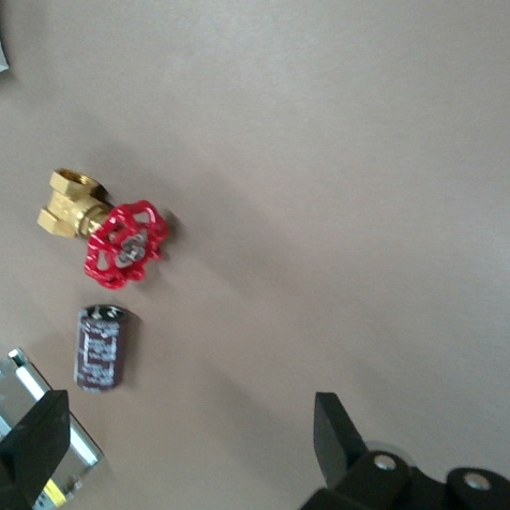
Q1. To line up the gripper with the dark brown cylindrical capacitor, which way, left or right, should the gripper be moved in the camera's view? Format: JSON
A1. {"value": "left"}

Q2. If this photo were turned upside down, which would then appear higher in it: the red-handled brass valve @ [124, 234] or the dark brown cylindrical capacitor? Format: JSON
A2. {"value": "the dark brown cylindrical capacitor"}

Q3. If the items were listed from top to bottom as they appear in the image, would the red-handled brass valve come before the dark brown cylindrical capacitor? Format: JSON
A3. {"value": "yes"}

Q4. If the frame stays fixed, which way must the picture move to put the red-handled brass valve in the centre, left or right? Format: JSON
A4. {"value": "right"}

